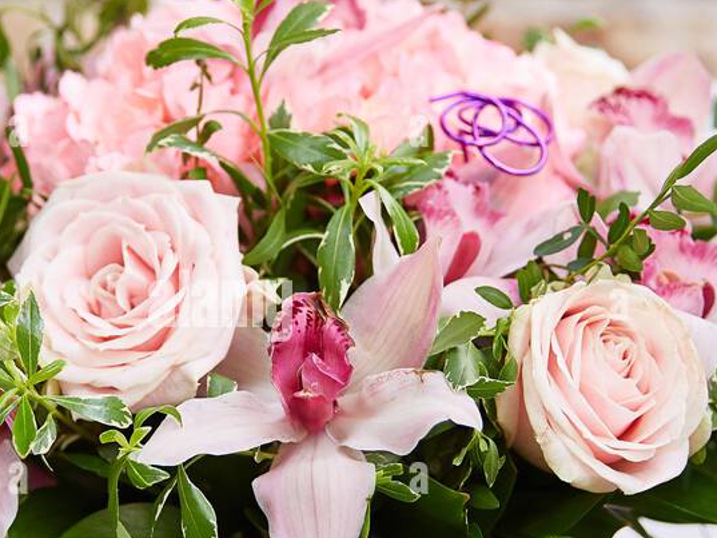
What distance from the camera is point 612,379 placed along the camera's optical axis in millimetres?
371

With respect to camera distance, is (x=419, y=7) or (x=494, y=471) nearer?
(x=494, y=471)

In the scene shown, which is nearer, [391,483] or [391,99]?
[391,483]

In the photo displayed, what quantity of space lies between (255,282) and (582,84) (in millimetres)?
159

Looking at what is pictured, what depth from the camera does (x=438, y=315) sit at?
15.1 inches

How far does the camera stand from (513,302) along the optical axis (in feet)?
1.33

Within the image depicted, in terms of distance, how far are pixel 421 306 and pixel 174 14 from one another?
5.5 inches

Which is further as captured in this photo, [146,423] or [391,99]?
[391,99]

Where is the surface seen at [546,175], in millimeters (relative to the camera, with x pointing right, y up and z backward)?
(56, 27, -434)

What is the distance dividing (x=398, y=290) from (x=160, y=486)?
9 centimetres

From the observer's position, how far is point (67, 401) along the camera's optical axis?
35cm

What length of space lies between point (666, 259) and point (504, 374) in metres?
0.07

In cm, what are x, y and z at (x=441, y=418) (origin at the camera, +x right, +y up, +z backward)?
(2, -4, -35)

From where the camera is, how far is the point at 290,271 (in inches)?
16.8

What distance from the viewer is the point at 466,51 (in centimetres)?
45

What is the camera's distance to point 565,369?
1.22 feet

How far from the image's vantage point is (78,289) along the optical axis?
14.8 inches

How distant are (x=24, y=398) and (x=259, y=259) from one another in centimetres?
8

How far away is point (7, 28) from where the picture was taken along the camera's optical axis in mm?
1180

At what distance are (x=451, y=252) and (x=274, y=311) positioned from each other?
0.05 metres

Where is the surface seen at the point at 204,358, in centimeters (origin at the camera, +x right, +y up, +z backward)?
(-4, -2, -37)
